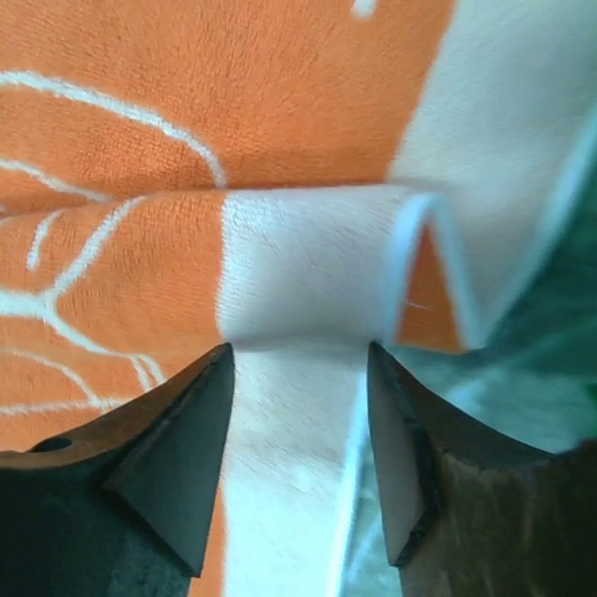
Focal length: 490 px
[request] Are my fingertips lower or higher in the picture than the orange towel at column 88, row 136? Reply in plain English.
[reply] In the picture, the fingertips appear lower than the orange towel at column 88, row 136.
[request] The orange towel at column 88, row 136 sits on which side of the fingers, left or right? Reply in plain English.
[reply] With respect to the fingers, the orange towel at column 88, row 136 is located on the left.
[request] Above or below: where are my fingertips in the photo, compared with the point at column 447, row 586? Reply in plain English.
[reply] The fingertips appear above the point at column 447, row 586 in the photo.
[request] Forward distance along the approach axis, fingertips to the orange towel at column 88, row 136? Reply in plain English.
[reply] Depth-wise, along the approach, the orange towel at column 88, row 136 lies in front of the fingers by 0.056 m.
